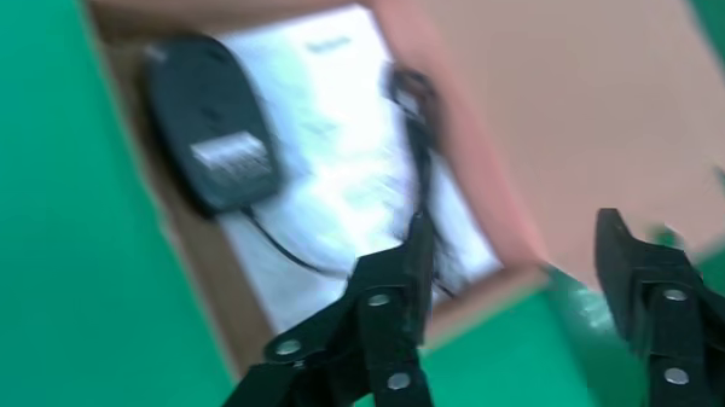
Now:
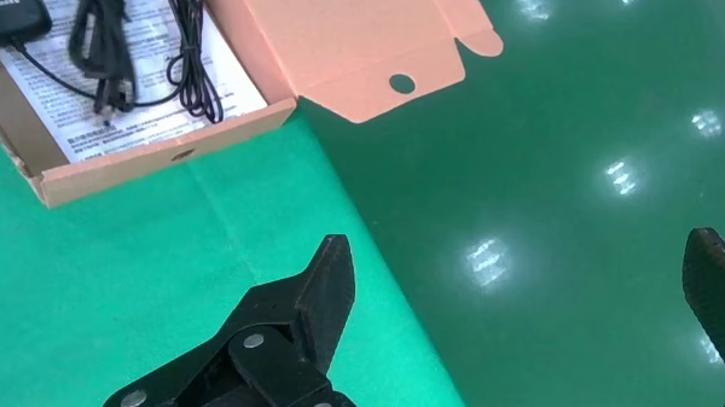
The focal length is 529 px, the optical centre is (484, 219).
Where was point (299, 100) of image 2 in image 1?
[550, 275]
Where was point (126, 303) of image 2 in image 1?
out of view
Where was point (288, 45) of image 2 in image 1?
[538, 200]
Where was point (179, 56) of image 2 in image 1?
[406, 206]
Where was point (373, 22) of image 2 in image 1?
[630, 158]
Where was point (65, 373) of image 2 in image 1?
out of view
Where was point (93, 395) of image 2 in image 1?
out of view
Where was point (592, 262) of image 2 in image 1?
out of view
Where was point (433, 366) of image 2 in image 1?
out of view
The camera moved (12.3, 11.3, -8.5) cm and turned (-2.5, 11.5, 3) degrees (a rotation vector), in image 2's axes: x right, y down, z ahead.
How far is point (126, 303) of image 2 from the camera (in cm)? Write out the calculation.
Same point in image 1: out of view, so can't triangulate
Estimated depth ≈ 36.4 cm
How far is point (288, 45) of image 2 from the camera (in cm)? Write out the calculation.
Same point in image 1: (538, 200)
Lens distortion: small
Corrected for the turn = (538, 200) rotated by (2.5, -11.5, -3) degrees = (430, 177)
Disparity in x = 430 - 288 = 142 px
Pixels from centre = 430 - 484 = -54 px
Depth = (focal length × move right - pixels from centre × move ahead) / disparity = (529 × 12.3 - (-54) × (-8.5)) / 142 = (6506.7 - 459) / 142 = 6047.7 / 142 = 42.6 cm
